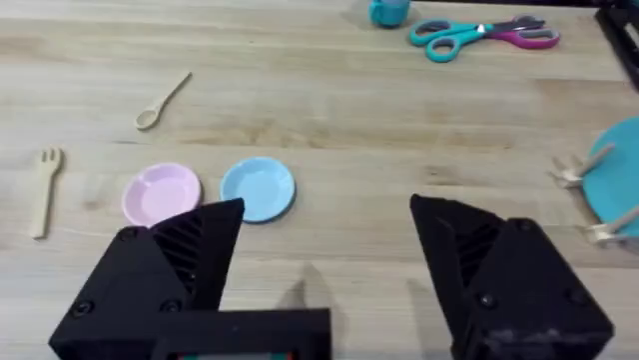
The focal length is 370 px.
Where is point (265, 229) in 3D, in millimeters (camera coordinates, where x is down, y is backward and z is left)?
(56, -376, 60)

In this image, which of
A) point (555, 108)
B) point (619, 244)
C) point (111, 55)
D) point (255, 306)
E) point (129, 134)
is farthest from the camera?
point (111, 55)

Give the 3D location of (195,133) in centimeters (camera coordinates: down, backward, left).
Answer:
(-5.0, -44.2, 15.5)

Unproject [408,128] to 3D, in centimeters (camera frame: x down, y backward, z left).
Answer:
(-5.8, -45.4, -10.6)

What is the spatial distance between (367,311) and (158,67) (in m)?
0.419

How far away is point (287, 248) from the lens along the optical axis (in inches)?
14.41

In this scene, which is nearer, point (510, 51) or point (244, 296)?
point (244, 296)

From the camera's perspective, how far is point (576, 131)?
0.457m

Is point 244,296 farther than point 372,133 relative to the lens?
No

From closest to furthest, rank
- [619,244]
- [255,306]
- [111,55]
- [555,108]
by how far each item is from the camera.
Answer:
[255,306], [619,244], [555,108], [111,55]

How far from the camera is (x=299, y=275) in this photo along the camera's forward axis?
13.84 inches

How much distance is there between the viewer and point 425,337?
32.5 cm

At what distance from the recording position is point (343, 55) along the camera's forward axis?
0.527 metres

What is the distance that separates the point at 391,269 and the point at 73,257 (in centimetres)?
31.2

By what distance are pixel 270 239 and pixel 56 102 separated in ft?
1.117

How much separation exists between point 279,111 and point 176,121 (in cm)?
12.7

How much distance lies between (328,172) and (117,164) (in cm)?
24.1

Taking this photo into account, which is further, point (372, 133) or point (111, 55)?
point (111, 55)

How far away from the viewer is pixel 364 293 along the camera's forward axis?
0.344 m

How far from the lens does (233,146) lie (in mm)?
432

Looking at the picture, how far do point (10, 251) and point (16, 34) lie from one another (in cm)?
36.4

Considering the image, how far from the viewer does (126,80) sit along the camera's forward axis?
0.489m

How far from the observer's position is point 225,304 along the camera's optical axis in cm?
33.6
